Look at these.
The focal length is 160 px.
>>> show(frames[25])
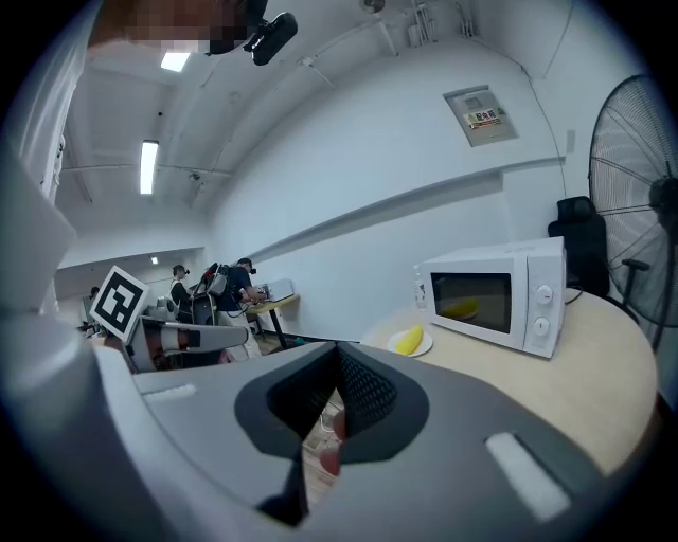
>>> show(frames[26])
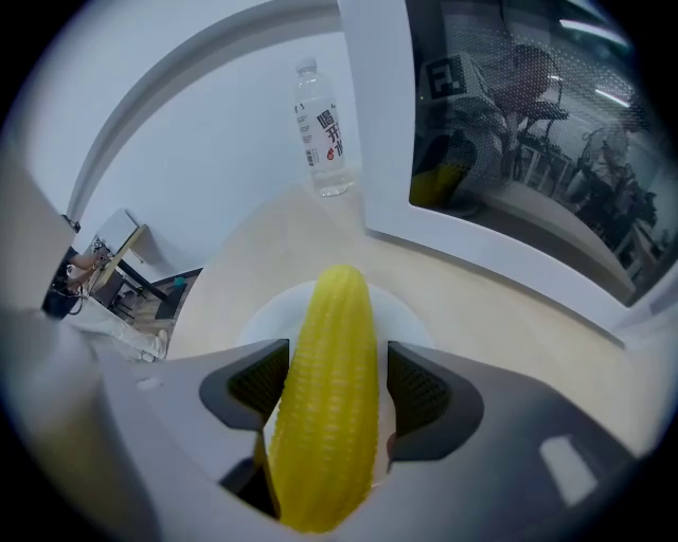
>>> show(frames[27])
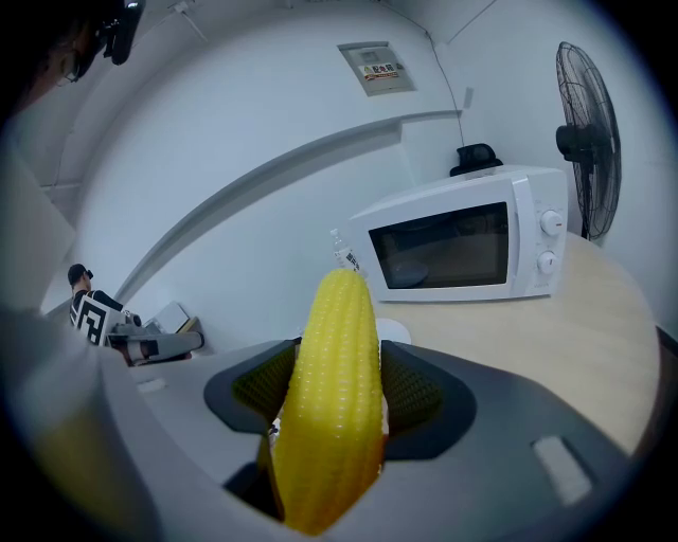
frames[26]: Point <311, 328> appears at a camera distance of 0.1 m.
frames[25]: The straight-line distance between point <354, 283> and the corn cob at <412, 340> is 1.2 m.
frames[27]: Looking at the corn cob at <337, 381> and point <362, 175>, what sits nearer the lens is the corn cob at <337, 381>.
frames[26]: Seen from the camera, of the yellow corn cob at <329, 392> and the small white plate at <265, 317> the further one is the small white plate.
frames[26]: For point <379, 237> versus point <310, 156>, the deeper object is point <310, 156>.
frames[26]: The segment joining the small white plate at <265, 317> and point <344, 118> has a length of 0.5 m.
